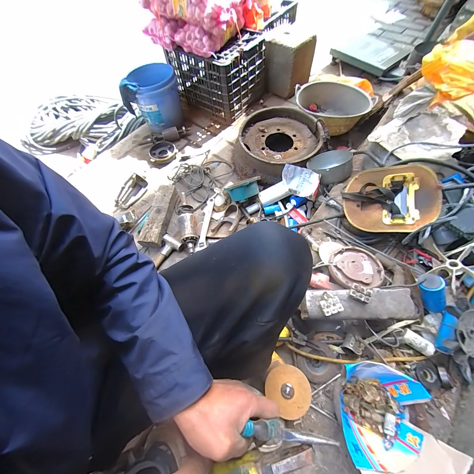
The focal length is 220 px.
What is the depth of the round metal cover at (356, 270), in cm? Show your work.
Opposite edges: (328, 268), (383, 268)
Physical span ~ 16.4 cm
Span in pixels = 383 - 328 = 55 px
Distance = focal length * physical span / span in pixels = 220 * 16.4 / 55 = 65.6 cm
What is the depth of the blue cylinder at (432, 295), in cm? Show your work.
Opposite edges: (432, 273), (432, 313)
Physical span ~ 10.1 cm
Span in pixels = 313 - 273 = 40 px
Distance = focal length * physical span / span in pixels = 220 * 10.1 / 40 = 55.5 cm
